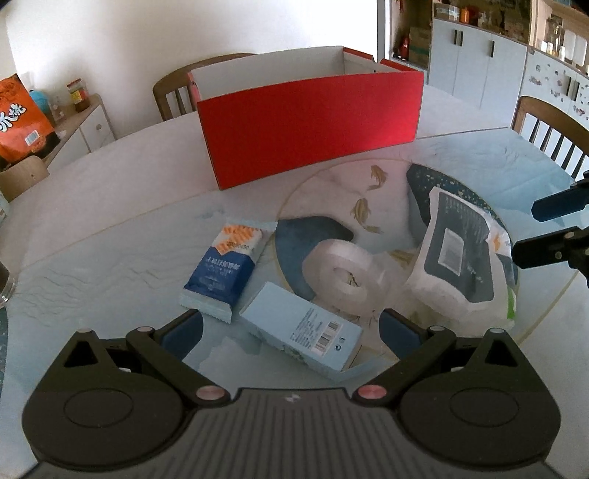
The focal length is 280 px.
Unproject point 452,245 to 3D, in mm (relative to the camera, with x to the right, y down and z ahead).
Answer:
(108, 0, 162)

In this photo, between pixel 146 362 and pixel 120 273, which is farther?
pixel 120 273

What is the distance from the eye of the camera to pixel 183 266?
0.234 m

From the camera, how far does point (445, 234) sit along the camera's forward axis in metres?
0.166

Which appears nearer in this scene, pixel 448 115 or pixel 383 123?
pixel 383 123

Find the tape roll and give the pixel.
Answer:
[344, 275]

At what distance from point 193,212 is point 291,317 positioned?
179 mm

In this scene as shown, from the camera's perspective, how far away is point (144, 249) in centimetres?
25.2

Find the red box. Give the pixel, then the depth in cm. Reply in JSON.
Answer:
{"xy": [309, 125], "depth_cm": 28.0}

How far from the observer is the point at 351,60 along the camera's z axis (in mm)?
392

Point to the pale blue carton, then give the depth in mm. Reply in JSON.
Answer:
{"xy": [300, 330], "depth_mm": 153}

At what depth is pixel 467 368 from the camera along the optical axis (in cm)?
6.2

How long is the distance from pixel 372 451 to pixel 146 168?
0.430 m

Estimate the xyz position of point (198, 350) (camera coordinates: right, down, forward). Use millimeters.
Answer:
(-66, 76, 180)

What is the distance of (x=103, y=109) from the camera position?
0.842 meters

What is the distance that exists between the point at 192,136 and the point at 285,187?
0.235 m

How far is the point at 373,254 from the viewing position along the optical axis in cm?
22.5

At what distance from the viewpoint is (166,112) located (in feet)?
2.885

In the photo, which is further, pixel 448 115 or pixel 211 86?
pixel 448 115

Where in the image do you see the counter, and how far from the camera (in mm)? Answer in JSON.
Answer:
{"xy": [110, 206], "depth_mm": 310}

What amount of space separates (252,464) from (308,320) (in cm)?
11.9
